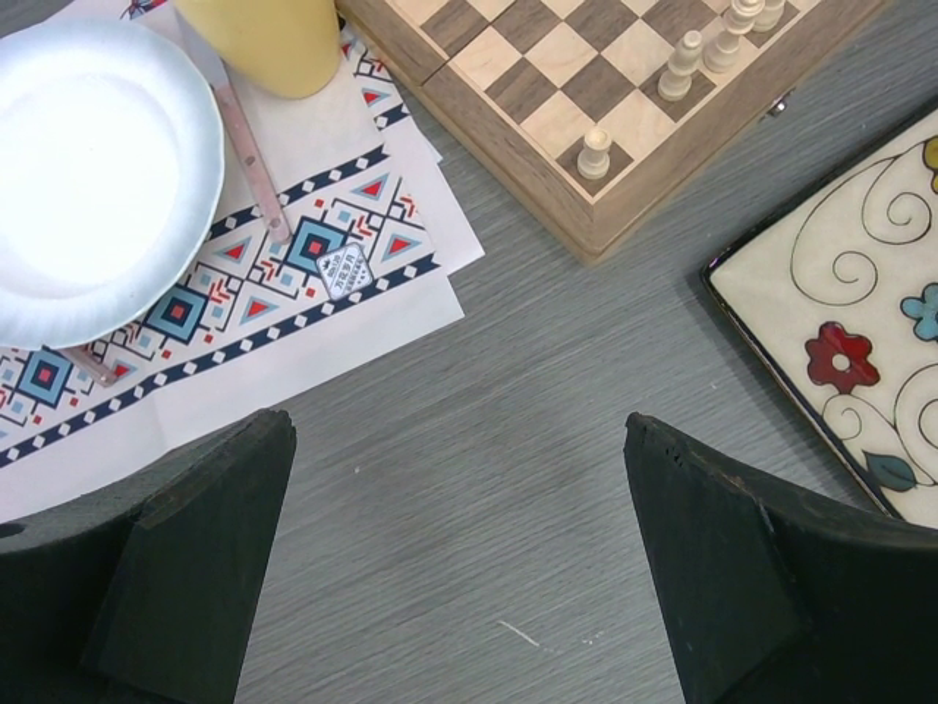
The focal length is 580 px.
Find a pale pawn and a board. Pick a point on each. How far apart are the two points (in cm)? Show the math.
Pale pawn: at (676, 81), depth ~ 30.1 cm
Board: at (519, 77), depth ~ 32.4 cm
Difference across the image ~ 8.2 cm
Depth difference = 32.4 - 30.1 = 2.3 cm
Distance = sqrt(difference across the image**2 + depth difference**2) = sqrt(8.2**2 + 2.3**2) = 8.5 cm
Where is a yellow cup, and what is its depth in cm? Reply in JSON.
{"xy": [282, 43], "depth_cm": 30.9}
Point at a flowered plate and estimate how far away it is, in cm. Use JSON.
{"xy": [828, 286], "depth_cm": 30.0}
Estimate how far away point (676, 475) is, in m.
0.115
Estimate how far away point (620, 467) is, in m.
0.311
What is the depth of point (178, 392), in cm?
34.4
